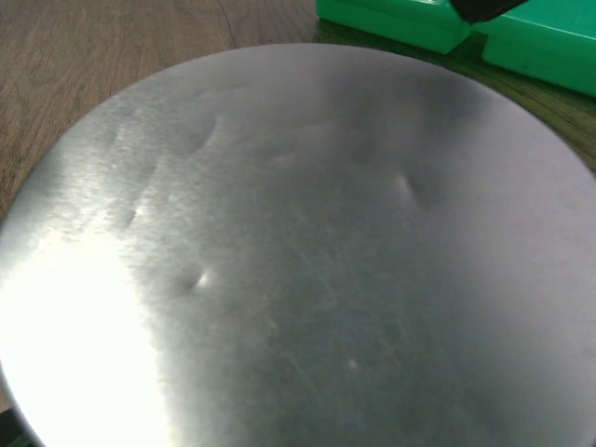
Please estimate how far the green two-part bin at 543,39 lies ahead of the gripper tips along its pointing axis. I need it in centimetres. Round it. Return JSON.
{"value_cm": 12}
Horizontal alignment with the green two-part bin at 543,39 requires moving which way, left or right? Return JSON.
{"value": "right"}
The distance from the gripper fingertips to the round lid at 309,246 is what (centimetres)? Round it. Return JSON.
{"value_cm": 6}
